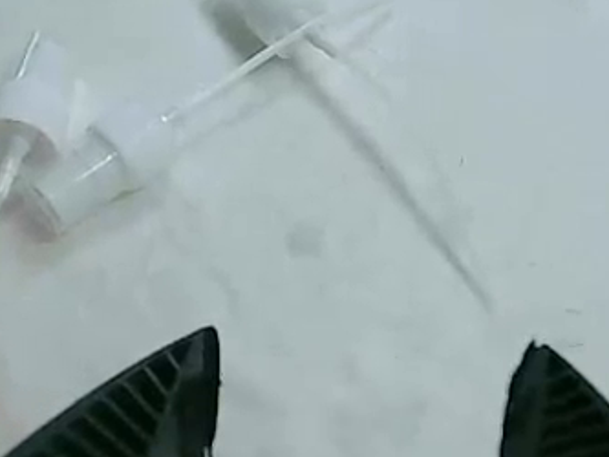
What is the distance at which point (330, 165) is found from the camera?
258 millimetres

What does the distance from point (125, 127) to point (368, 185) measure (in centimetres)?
7.6

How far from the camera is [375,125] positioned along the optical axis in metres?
0.269

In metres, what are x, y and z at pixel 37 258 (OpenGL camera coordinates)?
(-0.076, -0.009, -0.231)

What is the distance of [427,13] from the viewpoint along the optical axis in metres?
0.301

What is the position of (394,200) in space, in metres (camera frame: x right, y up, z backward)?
(0.027, 0.009, -0.252)

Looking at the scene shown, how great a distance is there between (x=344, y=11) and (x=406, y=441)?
0.524 ft

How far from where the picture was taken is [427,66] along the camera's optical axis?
28.6 cm

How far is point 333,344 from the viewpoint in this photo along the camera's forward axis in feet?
0.733

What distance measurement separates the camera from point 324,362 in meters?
0.220

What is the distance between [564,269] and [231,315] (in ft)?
0.320

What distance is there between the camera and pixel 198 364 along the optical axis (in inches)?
5.07

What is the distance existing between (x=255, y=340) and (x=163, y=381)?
99 millimetres

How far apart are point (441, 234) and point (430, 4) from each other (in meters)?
0.102

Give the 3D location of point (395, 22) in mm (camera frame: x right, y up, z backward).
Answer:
(33, 73, -297)

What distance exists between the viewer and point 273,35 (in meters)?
0.278

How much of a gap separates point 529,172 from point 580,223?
23 mm

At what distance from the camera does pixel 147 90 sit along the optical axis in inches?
10.62
